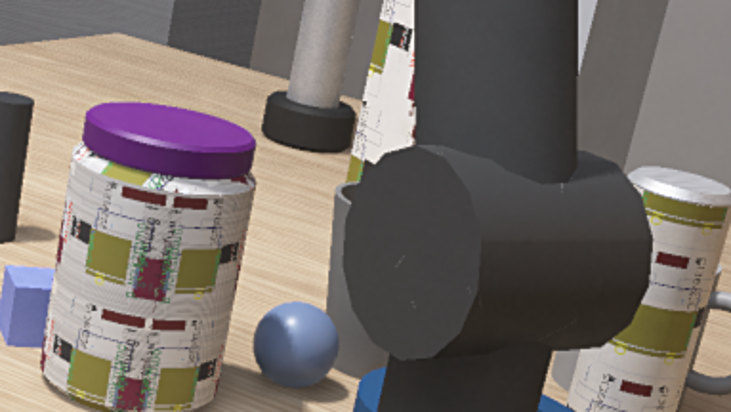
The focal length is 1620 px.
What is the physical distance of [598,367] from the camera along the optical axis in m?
0.81

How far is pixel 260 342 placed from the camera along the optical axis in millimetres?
788

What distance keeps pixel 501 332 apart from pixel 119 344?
222 millimetres

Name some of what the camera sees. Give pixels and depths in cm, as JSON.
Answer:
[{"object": "can", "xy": [668, 317], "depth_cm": 79.8}, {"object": "jar", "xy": [147, 258], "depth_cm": 69.9}, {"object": "cube", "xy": [25, 306], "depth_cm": 77.4}]

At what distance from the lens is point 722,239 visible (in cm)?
79.9

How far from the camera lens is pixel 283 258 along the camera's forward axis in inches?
39.98

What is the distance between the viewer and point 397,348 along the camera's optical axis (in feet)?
1.85

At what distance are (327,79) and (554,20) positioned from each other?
0.76 meters

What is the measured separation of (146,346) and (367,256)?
171 mm

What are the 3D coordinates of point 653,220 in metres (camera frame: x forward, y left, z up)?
(0.789, -0.137, -0.007)

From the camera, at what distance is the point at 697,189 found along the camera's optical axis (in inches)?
31.18

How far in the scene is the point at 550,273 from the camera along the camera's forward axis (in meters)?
0.55

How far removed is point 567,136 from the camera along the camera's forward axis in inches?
22.38

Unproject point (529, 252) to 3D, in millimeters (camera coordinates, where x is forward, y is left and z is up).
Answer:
(544, -54, -16)

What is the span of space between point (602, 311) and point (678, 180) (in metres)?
0.25
